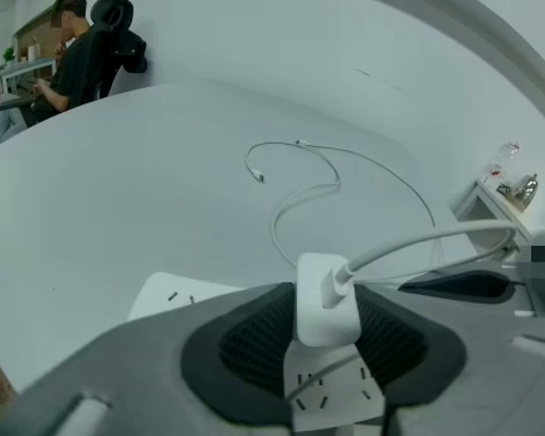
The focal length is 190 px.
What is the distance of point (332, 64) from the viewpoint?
2.291 feet

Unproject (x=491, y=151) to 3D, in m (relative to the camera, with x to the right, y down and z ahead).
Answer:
(1.178, -0.340, 0.561)

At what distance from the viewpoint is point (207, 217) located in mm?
230

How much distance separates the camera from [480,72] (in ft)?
1.264

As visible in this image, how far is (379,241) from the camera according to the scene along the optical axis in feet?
0.789

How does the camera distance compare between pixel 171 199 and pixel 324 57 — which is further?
pixel 324 57

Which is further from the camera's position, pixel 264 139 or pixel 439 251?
pixel 264 139

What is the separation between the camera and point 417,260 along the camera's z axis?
220 millimetres

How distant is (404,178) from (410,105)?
22.67 inches

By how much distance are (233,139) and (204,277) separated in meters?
0.301

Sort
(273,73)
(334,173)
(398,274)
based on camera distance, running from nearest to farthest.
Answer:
(398,274), (334,173), (273,73)

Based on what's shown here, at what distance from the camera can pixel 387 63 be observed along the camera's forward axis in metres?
0.591

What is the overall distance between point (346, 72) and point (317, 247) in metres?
0.909

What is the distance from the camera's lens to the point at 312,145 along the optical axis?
17.33 inches

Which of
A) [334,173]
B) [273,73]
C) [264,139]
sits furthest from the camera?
[273,73]

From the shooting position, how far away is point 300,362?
137mm

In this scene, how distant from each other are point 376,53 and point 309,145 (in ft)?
2.264

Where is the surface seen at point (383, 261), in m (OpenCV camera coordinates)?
(0.139, 0.060, 0.215)

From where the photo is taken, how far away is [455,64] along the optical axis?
436mm

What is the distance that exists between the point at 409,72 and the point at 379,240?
89.9 centimetres

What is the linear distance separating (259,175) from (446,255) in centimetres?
33.7

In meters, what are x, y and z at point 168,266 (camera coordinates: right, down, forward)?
(-0.101, 0.047, 0.180)

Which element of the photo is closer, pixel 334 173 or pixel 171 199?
pixel 171 199
